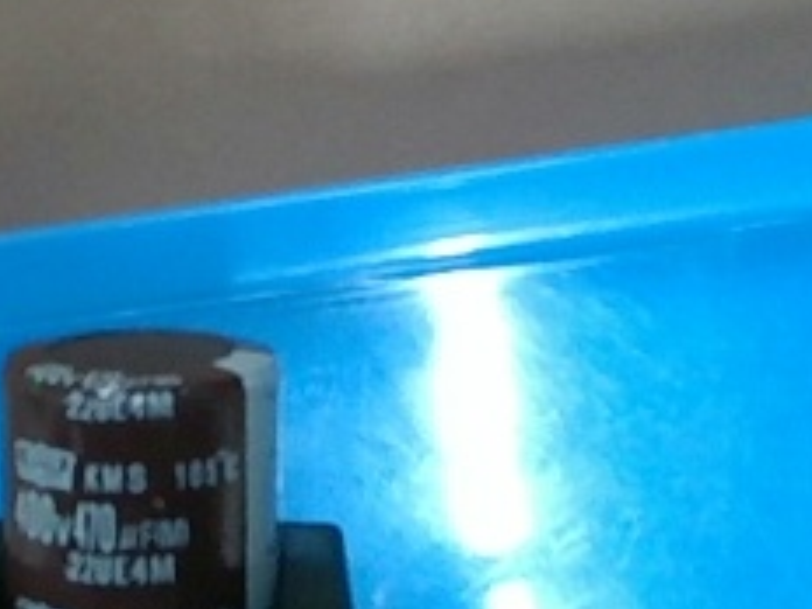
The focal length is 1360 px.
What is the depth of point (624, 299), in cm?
23.1
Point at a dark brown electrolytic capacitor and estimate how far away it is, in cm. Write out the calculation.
Position in the image: (131, 516)
Edge pixels: (8, 584), (274, 584)
Apparent span = 274 - 8 = 266 px
Real span ≈ 2.7 cm
Distance from the camera = focal length × real span / apparent span = 1360 × 2.7 / 266 = 13.8 cm
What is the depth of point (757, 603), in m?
0.241
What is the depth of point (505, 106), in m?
0.226
